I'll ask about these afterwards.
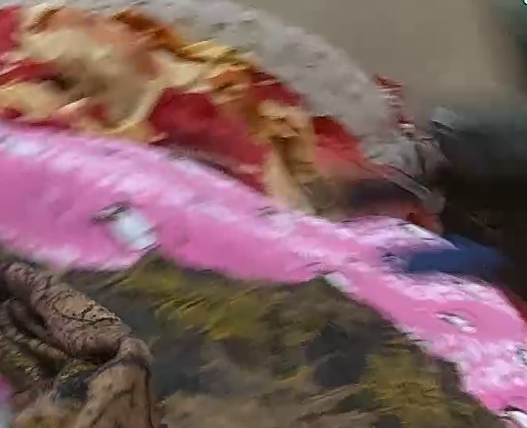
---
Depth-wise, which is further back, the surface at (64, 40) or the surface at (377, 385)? The surface at (64, 40), it's more distant.
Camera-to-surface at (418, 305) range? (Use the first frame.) Estimated at 0.521 m.
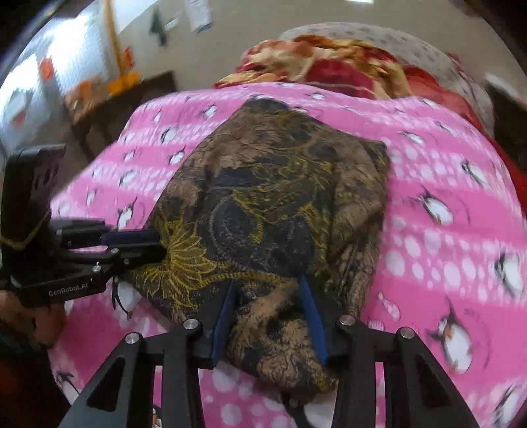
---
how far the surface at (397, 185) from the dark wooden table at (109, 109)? Close to 1.971 m.
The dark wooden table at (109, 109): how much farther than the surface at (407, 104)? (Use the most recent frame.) 0.789 m, approximately.
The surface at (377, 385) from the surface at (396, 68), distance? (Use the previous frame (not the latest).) I'd say 1.431 m.
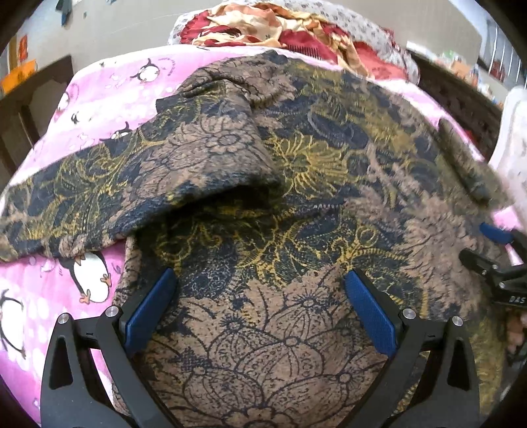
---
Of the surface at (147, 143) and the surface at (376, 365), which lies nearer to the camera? The surface at (376, 365) is closer.
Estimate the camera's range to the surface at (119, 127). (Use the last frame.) Looks like 0.175 m.
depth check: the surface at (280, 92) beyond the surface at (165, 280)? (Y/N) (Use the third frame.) Y
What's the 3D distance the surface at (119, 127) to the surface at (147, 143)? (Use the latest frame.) 0.075 m or so.
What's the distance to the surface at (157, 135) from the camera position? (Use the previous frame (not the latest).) It's 0.396 m away.
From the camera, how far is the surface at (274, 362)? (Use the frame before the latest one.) It's about 0.083 m away.
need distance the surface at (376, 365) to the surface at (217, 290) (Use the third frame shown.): Looks like 0.106 m.
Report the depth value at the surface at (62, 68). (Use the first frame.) Its depth is about 0.653 m.
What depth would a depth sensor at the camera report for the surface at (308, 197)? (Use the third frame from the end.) I'd estimate 1.007 m.
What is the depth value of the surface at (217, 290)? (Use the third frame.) Looks like 0.108 m.
